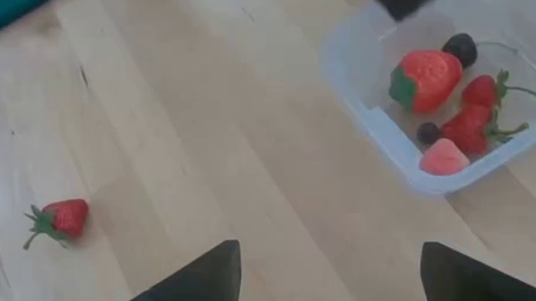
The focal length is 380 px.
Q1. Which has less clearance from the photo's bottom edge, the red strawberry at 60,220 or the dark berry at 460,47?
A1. the red strawberry

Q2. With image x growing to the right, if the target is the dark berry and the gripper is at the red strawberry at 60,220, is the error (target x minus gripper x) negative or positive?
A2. positive

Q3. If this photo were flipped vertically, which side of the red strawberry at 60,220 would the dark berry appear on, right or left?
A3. right

